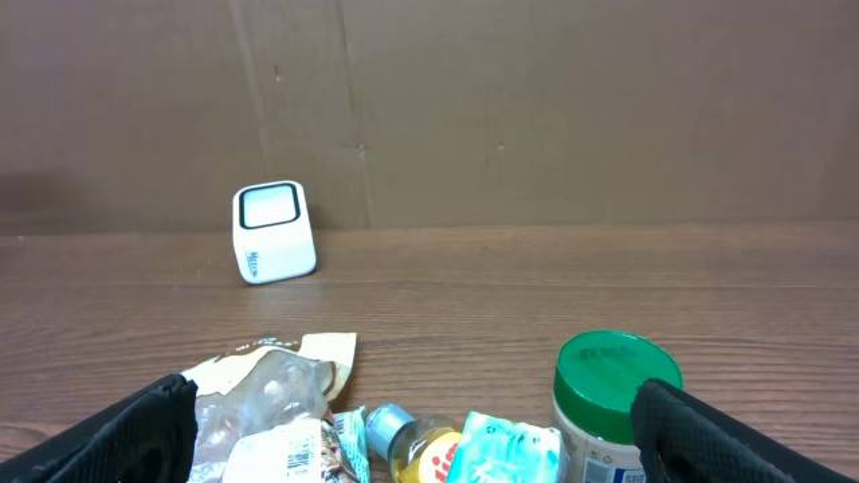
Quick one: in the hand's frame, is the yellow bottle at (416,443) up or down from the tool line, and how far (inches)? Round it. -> 6 inches down.
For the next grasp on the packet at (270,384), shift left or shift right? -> Left.
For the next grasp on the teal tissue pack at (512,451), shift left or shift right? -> Right.
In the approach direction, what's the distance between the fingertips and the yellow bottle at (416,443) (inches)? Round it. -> Approx. 4 inches.
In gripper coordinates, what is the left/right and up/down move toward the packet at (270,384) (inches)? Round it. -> 4 inches left, then 6 inches down.
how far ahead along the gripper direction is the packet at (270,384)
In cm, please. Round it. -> Approx. 16 centimetres.
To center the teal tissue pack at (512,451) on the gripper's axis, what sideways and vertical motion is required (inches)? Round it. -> 2 inches right, then 4 inches down.
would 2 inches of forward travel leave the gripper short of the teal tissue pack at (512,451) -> Yes.
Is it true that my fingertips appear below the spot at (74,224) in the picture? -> Yes.
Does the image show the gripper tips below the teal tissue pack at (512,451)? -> No.
